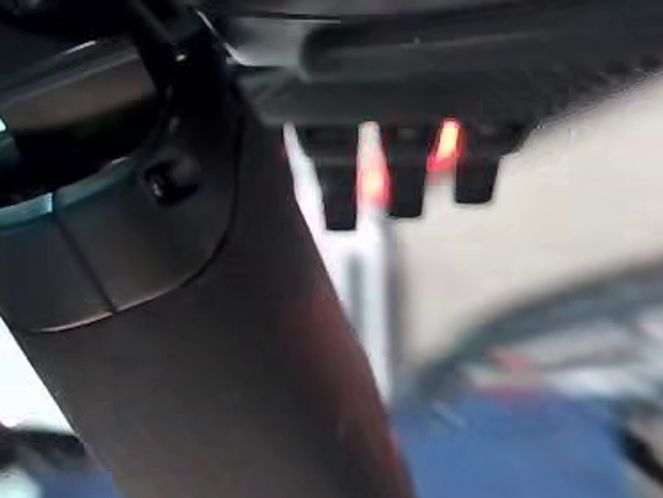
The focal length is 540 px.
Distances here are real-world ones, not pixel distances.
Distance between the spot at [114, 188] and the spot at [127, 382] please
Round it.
0.03 m
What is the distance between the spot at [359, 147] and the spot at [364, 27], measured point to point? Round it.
0.05 m
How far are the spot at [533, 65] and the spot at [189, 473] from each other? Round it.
0.07 m
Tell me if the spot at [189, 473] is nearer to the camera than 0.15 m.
Yes
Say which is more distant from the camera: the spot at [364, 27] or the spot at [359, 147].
The spot at [359, 147]
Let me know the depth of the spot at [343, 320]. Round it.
0.08 m
